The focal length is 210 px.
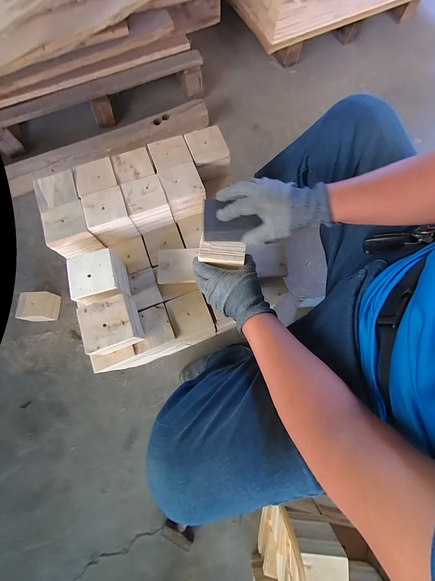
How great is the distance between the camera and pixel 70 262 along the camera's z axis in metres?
0.446

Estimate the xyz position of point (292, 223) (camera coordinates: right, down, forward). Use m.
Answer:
(0.123, -0.109, 0.347)

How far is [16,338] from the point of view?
0.805 meters

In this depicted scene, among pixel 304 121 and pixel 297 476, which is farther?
pixel 304 121

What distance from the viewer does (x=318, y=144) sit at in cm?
46.9

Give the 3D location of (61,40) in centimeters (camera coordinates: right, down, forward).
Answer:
(-48.5, -77.6, 66.1)

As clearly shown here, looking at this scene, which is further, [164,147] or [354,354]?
[164,147]

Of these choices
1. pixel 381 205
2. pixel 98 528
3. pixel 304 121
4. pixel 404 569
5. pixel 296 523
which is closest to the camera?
pixel 404 569

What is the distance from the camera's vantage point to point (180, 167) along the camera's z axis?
511 millimetres

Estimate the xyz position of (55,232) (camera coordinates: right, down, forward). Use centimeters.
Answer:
(-35.1, -12.5, 46.3)

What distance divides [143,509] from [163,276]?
2.425 feet

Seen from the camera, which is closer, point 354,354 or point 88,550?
point 354,354

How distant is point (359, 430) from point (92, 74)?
1.368 metres

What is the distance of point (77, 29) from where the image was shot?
0.657 m

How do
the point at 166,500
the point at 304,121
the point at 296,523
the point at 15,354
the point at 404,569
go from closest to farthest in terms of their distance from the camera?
the point at 404,569, the point at 166,500, the point at 296,523, the point at 15,354, the point at 304,121

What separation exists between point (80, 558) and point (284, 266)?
1086mm

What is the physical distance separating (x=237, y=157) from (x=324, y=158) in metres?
0.705

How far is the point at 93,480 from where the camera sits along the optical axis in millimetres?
695

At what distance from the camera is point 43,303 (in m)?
0.762

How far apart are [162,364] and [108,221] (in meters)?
0.509

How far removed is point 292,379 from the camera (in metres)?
0.272

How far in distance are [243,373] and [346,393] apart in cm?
14.9

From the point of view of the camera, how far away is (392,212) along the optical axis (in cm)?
31.6
